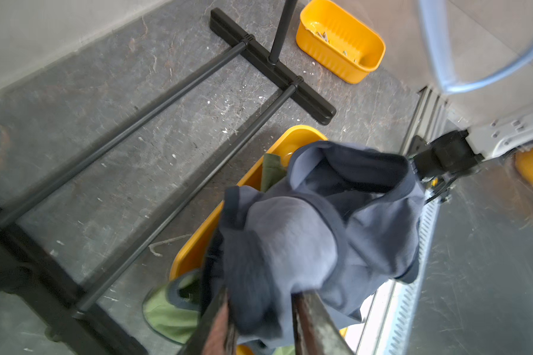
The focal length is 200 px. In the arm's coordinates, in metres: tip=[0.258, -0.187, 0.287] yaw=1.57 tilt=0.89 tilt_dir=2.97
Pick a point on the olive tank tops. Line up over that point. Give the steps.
Olive tank tops: at (172, 310)
Going straight down, the gripper lands at: (232, 266)
Error right in the picture ≈ -0.072 m
Error up in the picture ≈ -0.042 m
Picture right, in the arm's axes = (cos(yaw), sin(yaw)) = (cos(1.57), sin(1.57)) = (0.001, 1.000)
Picture up, in the arm's axes = (-sin(yaw), cos(yaw)) = (-1.000, 0.001)
Move = error right * picture right + error up * picture up = -0.072 * (0.001, 1.000) + (-0.042) * (-1.000, 0.001) = (0.042, -0.072) m
Goal = tip + move = (0.258, -0.187) + (0.042, -0.072) = (0.300, -0.259) m
Distance to move = sqrt(0.042^2 + (-0.072)^2) = 0.083 m
Lined up to begin with (within 0.02 m)? 0.083 >= 0.02, so no
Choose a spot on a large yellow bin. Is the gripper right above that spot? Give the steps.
Large yellow bin: at (196, 243)
Going straight down, the gripper lands at: (232, 266)
Error right in the picture ≈ -0.057 m
Error up in the picture ≈ 0.030 m
Picture right, in the arm's axes = (cos(yaw), sin(yaw)) = (cos(1.57), sin(1.57)) = (0.001, 1.000)
Picture up, in the arm's axes = (-sin(yaw), cos(yaw)) = (-1.000, 0.001)
Move = error right * picture right + error up * picture up = -0.057 * (0.001, 1.000) + 0.030 * (-1.000, 0.001) = (-0.030, -0.057) m
Goal = tip + move = (0.258, -0.187) + (-0.030, -0.057) = (0.228, -0.244) m
Distance to move = sqrt((-0.030)^2 + (-0.057)^2) = 0.064 m
Lined up (within 0.02 m)? 0.064 >= 0.02, so no
